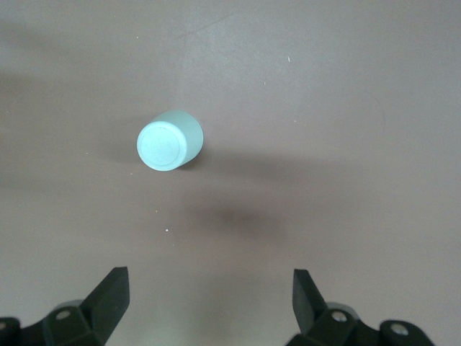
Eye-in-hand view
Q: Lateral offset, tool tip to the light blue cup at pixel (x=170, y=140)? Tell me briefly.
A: For the light blue cup at pixel (x=170, y=140): 0.06 metres left.
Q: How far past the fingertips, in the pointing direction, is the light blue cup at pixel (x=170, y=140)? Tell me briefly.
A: Close to 0.15 metres.
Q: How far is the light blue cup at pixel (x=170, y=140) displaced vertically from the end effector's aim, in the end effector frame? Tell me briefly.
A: 0.08 metres up in the wrist view.
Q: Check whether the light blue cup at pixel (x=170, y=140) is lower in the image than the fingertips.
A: No.
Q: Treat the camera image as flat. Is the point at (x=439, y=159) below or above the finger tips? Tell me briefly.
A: In the camera image, the point at (x=439, y=159) is above the finger tips.
